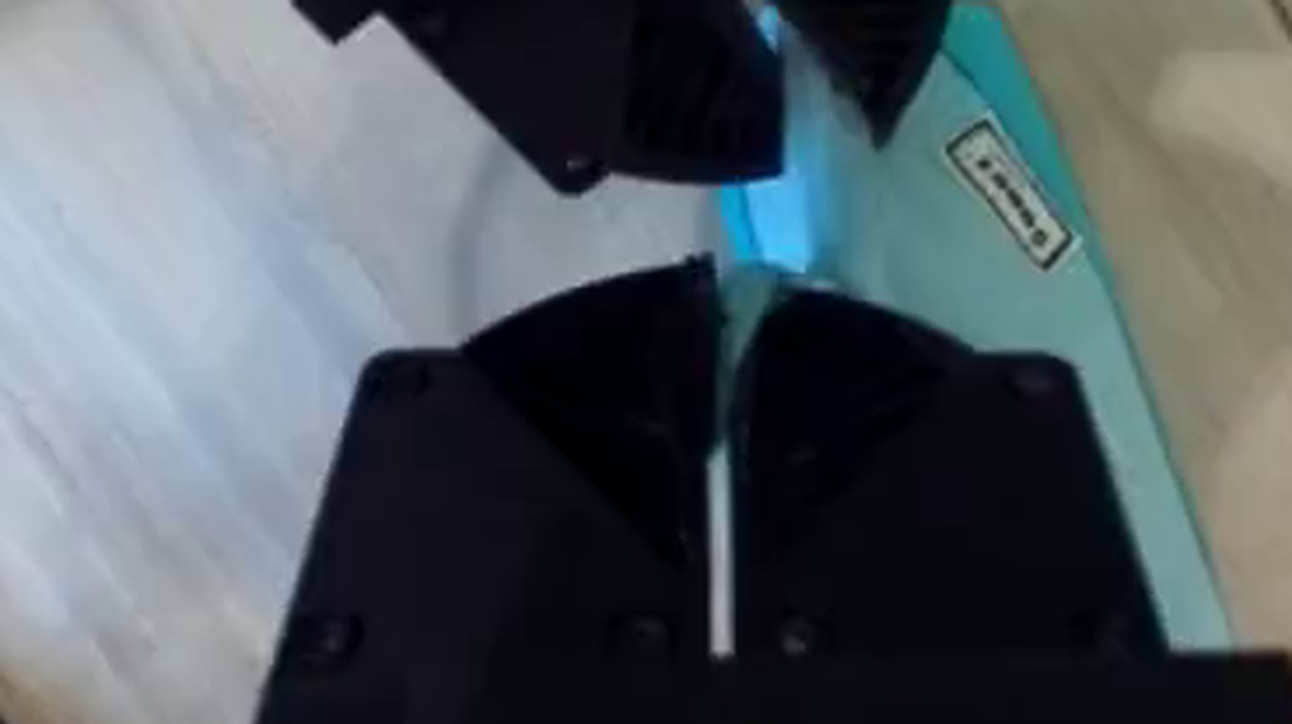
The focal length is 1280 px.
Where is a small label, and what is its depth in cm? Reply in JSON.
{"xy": [985, 162], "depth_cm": 26.5}
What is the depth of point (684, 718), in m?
0.096
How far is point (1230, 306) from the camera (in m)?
0.307
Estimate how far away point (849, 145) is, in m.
0.238
